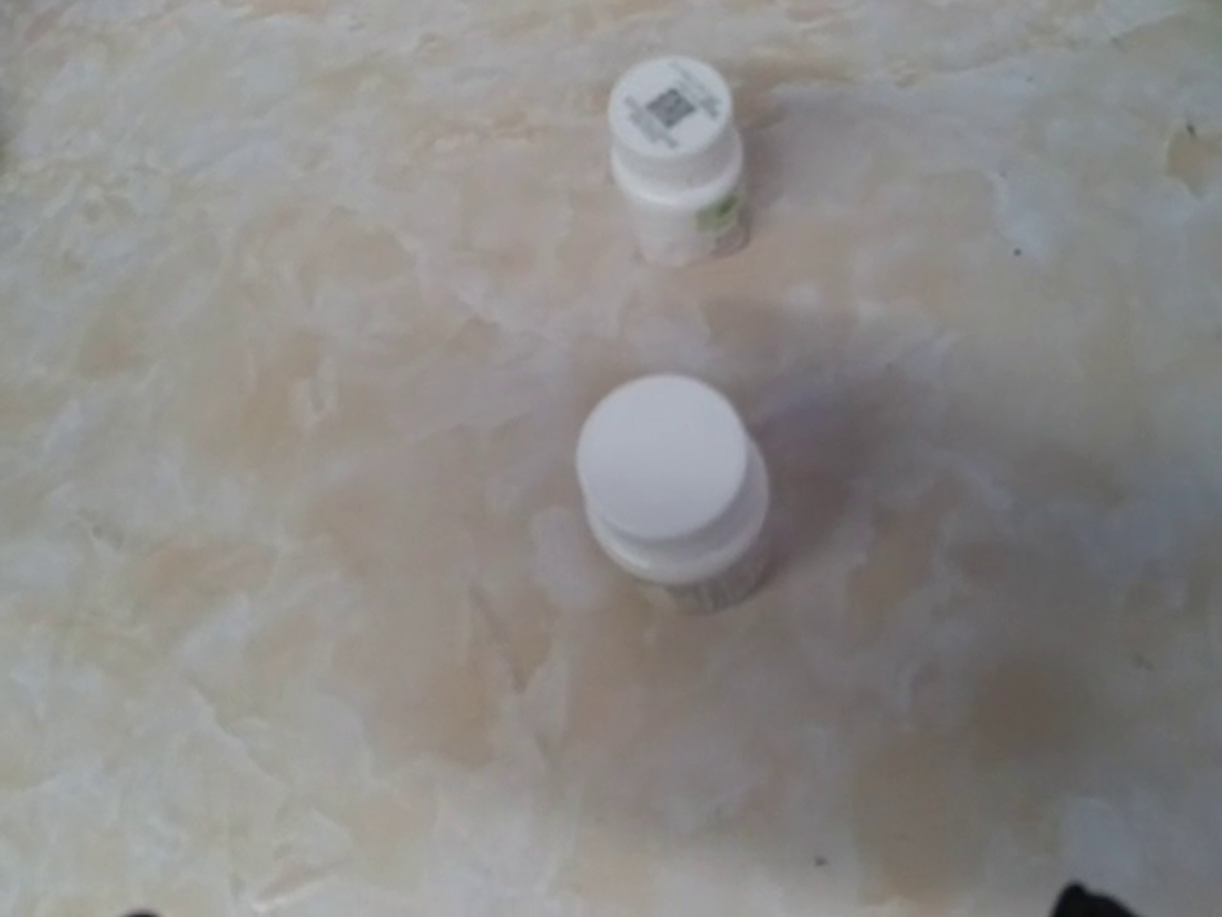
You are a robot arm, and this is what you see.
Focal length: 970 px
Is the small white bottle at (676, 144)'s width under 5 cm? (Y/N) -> Y
